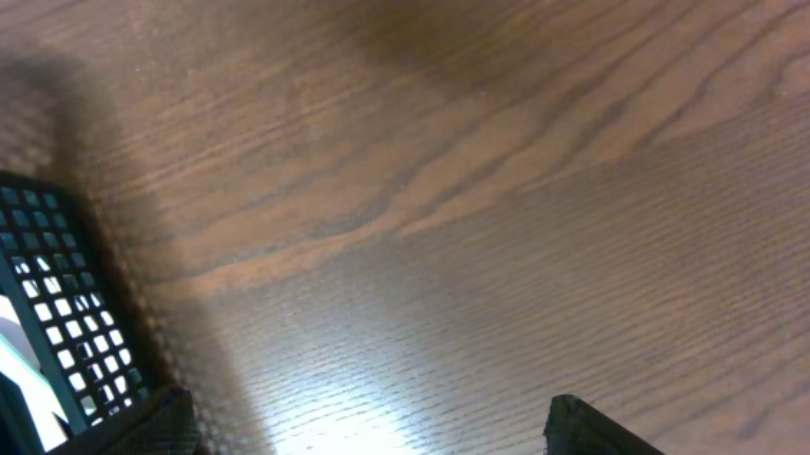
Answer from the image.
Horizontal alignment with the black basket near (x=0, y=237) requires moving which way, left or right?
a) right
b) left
b)
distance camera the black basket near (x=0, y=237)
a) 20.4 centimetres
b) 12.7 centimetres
a)
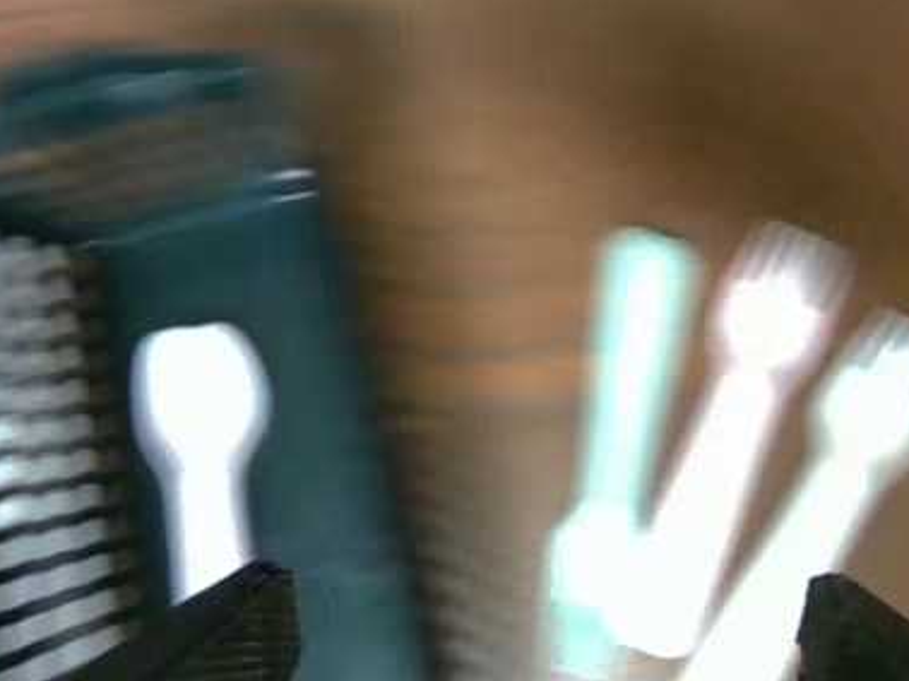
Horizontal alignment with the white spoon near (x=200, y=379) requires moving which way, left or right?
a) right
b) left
b)
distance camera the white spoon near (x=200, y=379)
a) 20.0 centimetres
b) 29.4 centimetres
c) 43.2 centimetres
b)
